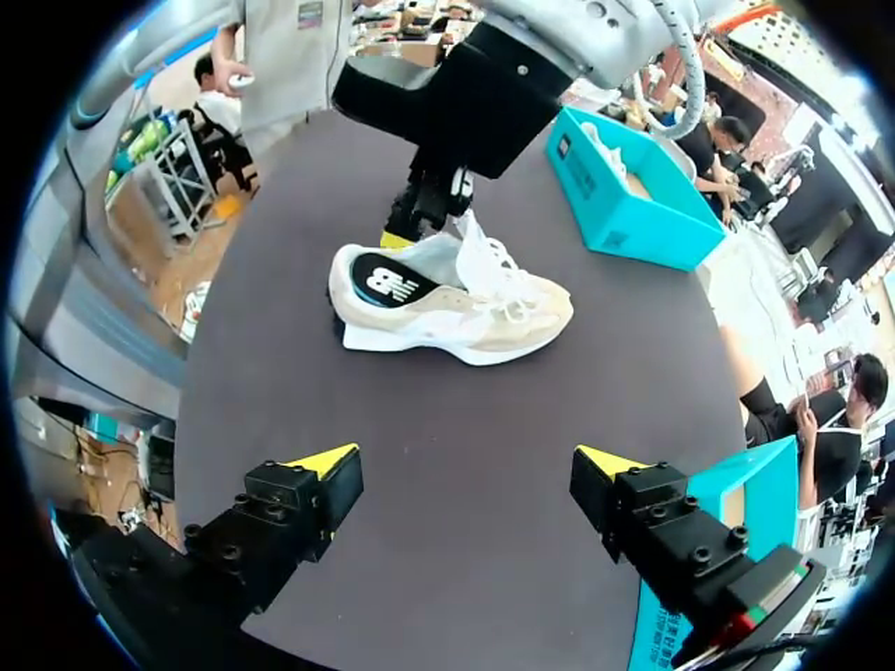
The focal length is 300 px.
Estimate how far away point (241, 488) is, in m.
0.242
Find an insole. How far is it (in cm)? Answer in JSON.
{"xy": [383, 280], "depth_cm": 28.6}
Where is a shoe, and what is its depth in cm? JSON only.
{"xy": [452, 294], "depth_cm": 26.3}
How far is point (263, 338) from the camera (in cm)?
32.3
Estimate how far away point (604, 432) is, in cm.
34.3
